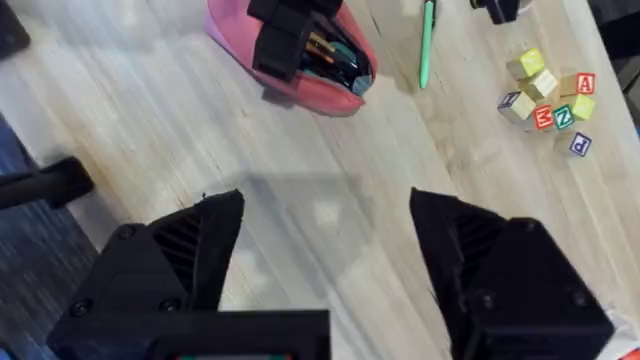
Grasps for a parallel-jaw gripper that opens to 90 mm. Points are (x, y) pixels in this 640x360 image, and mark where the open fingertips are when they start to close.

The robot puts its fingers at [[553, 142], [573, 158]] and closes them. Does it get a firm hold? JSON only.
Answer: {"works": true}

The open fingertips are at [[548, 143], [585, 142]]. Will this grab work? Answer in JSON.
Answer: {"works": true}

